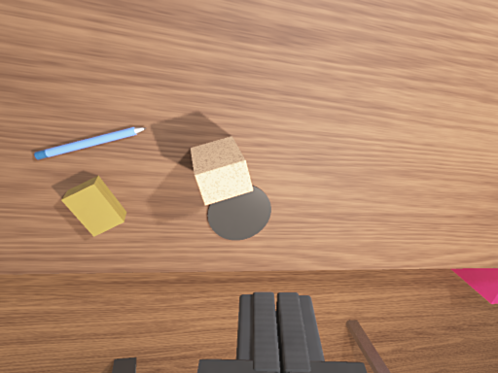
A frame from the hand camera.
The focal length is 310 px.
Question: Which way, and how far, should the hand shift sideways to be centered on the pen (millimeters)? Write numbers in words.
Answer: left: two hundred nineteen millimetres

Question: Which way, and how far, should the hand shift sideways to be centered on the box seen at (220, 170) (millimeters)? Write numbers in words.
Answer: left: forty-six millimetres

Question: Which way, and how far, should the hand shift sideways to be centered on the block seen at (94, 206) (millimeters)? Write numbers in words.
Answer: left: two hundred twenty millimetres

Question: Which way, and how far, should the hand shift sideways to be centered on the coaster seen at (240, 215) (millimeters)? Write numbers in words.
Answer: left: twenty-eight millimetres

Question: Which way, and how far, should the hand shift sideways to be centered on the surface at (180, 1) (millimeters)? Write numbers in words.
Answer: left: ninety-four millimetres

